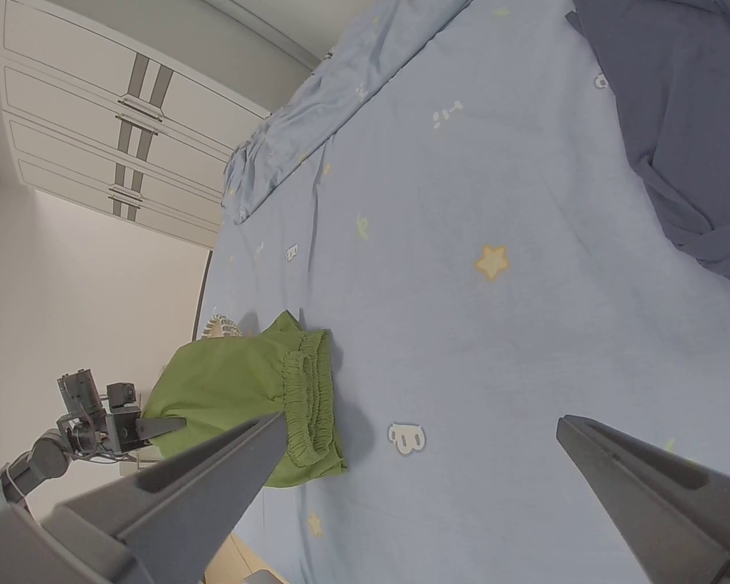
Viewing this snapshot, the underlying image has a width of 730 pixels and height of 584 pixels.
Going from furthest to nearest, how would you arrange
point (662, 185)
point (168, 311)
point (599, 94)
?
point (168, 311) > point (599, 94) > point (662, 185)

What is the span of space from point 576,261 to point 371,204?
30.9 cm

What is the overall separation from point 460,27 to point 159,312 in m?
3.903

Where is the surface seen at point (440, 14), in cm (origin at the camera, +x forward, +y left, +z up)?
(41.6, -12.1, 52.8)

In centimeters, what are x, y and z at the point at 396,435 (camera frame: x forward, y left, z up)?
(30.3, -3.0, -15.4)

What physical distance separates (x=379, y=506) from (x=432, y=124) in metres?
0.497

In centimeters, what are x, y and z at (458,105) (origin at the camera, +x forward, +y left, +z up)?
(34.9, -12.1, 25.7)

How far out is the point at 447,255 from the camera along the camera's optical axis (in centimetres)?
30.7

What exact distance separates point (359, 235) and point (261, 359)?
0.736 ft

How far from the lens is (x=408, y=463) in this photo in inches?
11.12

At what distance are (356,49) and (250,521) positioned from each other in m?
1.072

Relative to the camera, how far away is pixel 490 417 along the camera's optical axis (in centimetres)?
22.9

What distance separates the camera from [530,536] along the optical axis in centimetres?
17.2

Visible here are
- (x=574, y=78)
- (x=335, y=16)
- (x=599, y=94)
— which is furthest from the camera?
(x=335, y=16)

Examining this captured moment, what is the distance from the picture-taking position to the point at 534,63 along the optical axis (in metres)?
0.264

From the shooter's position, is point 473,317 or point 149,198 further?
point 149,198

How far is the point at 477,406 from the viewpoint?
0.241m

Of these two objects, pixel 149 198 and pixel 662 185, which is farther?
pixel 149 198

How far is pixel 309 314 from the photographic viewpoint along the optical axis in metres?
0.498

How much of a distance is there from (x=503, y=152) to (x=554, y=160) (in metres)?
0.063

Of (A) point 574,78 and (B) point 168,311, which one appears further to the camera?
(B) point 168,311

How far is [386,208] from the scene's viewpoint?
41.0cm

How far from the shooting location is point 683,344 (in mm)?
127
